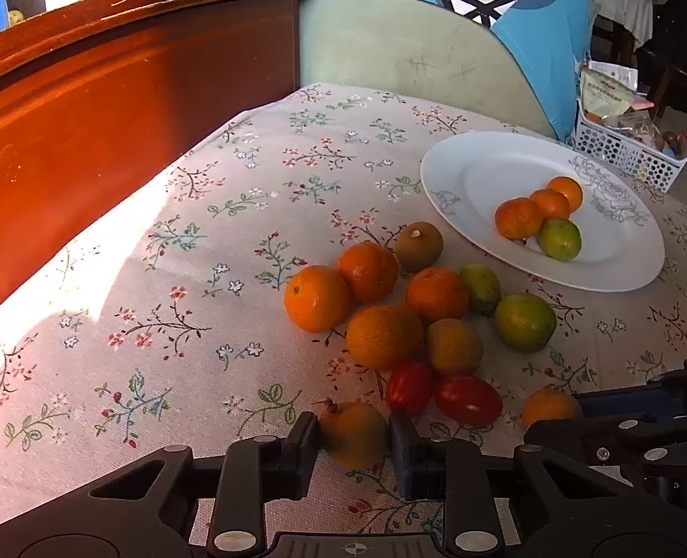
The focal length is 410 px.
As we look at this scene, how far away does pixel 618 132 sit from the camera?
0.980 m

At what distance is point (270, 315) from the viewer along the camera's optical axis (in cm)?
21.5

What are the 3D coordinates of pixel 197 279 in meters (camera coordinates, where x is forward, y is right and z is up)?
(0.235, -0.087, 0.001)

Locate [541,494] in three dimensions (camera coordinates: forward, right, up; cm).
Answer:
(6.7, 3.9, -4.2)

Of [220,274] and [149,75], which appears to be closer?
[220,274]

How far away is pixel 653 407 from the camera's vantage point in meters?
0.127

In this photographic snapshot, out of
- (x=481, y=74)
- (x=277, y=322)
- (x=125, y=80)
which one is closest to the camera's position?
(x=277, y=322)

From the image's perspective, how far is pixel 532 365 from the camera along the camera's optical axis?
19.2 cm

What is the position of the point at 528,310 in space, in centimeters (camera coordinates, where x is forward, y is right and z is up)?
(18.8, 9.1, -1.4)

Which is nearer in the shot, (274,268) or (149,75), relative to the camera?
(274,268)

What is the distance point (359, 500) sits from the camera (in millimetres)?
142

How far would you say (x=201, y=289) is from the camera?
0.228 meters

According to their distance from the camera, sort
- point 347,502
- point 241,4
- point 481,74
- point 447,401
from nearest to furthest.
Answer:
point 347,502
point 447,401
point 241,4
point 481,74

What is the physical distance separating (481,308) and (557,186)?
14.1 cm

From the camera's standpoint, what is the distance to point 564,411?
144 millimetres

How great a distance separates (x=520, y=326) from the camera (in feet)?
0.610

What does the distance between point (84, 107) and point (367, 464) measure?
302 mm

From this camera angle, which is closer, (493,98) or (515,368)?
(515,368)

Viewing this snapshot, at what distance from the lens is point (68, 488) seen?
13.5 cm

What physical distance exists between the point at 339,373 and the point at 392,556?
0.448 feet

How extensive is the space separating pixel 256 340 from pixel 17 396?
144mm

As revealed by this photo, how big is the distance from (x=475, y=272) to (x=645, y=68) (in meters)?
2.436

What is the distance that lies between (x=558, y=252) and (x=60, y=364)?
11.86 inches
